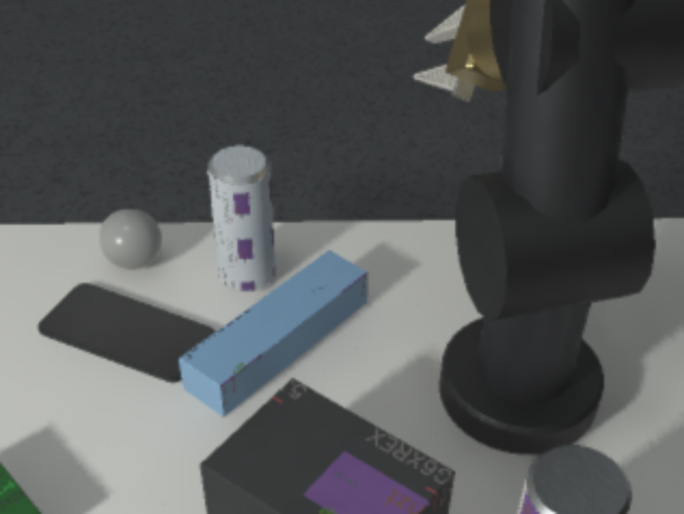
Figure out whether the box at (326, 502) or the ball at (130, 238) is nearer the camera. -> Looks like the box.
Figure out whether the point at (538, 478) or the phone at (124, 331) is nearer the camera. -> Looks like the point at (538, 478).
Figure out whether the point at (197, 184) or the point at (359, 454) is nearer the camera. -> Looks like the point at (359, 454).
Figure out whether the point at (59, 44) or the point at (288, 182) is nearer the camera. -> Looks like the point at (288, 182).
Figure out whether the point at (456, 130) or the point at (147, 245) is nearer the camera. -> Looks like the point at (147, 245).
So how far is the point at (147, 245) from the box at (326, 502)? Give it in centimeters. -> The distance is about 36.1 cm.
